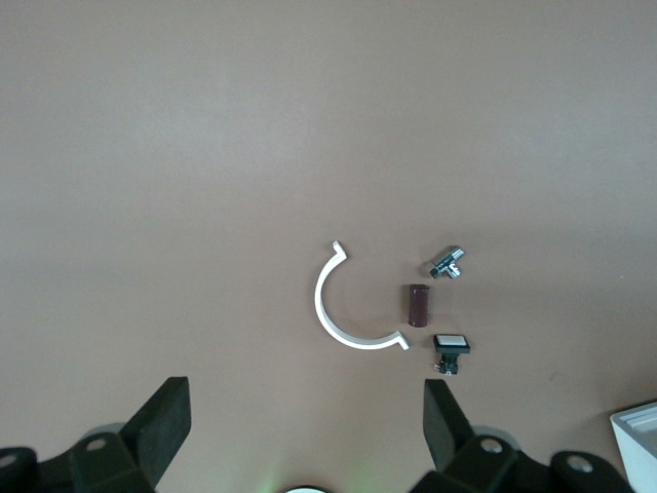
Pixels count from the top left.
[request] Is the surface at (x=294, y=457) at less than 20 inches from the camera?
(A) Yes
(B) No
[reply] (B) No
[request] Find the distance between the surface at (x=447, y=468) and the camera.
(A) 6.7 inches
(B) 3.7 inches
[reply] (B) 3.7 inches
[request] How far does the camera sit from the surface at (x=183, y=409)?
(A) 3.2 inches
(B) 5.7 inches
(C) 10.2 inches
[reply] (B) 5.7 inches
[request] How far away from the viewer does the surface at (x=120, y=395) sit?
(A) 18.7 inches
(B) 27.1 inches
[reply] (B) 27.1 inches
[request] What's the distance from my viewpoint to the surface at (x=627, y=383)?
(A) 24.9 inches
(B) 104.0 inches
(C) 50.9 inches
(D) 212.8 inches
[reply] (A) 24.9 inches
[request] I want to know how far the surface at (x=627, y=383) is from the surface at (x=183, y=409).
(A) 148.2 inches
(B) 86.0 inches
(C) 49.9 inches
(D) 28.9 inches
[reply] (D) 28.9 inches
